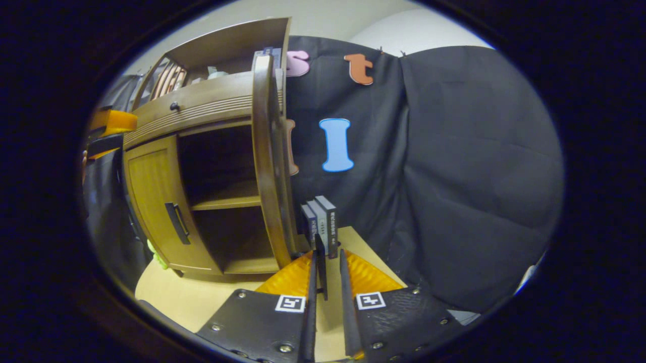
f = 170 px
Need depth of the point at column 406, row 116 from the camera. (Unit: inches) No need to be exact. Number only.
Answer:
31
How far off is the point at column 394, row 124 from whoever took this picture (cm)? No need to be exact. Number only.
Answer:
77
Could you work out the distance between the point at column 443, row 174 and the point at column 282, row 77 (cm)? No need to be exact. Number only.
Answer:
78
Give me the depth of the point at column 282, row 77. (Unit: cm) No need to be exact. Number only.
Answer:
30
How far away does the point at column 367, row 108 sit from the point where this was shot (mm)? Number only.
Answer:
750
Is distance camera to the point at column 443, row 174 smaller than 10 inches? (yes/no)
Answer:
no
